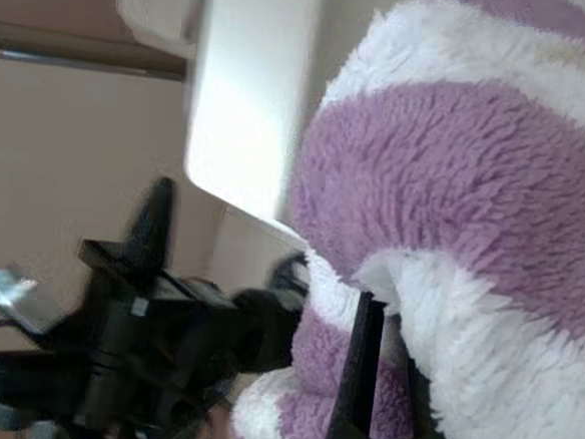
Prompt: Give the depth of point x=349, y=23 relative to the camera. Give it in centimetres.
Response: Approximately 57.8 centimetres

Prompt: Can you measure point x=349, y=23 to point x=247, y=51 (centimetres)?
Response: Approximately 17.8 centimetres

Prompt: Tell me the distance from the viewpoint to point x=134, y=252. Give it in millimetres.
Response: Approximately 433 millimetres

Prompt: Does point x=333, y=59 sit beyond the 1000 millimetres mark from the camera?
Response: No

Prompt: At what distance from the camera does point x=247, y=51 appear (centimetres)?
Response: Approximately 72.9 centimetres

